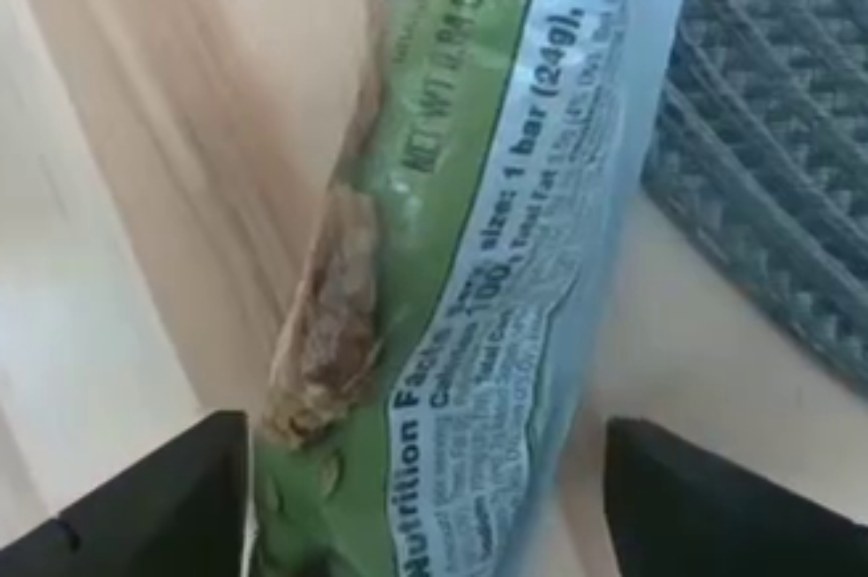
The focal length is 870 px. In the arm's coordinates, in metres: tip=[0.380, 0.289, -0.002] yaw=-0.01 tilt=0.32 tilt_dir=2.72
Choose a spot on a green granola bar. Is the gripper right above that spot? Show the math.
Green granola bar: pixel (464, 318)
Spot straight below the gripper: (430, 441)
Offset right in the picture ~ 0.006 m
Offset up in the picture ~ 0.021 m
Picture right, in the arm's axes = (cos(yaw), sin(yaw)) = (cos(-0.01), sin(-0.01)) = (1.000, -0.010)
Picture up, in the arm's axes = (-sin(yaw), cos(yaw)) = (0.010, 1.000)
Move = offset right * picture right + offset up * picture up = 0.006 * (1.000, -0.010) + 0.021 * (0.010, 1.000) = (0.006, 0.021) m
New position = tip + move = (0.380, 0.289) + (0.006, 0.021) = (0.386, 0.310) m
Distance to move = sqrt(0.006**2 + 0.021**2) = 0.022 m
Lined up (within 0.02 m)? 0.022 >= 0.02, so no
